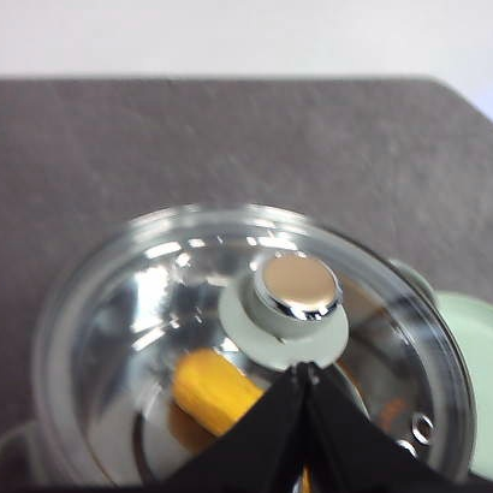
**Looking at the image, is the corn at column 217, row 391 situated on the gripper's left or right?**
left

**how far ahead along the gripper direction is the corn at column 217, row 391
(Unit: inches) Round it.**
6

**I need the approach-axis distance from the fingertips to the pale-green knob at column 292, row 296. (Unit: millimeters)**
131

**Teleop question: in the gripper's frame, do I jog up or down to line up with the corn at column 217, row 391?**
down

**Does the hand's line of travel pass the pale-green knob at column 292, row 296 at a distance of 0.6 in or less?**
no

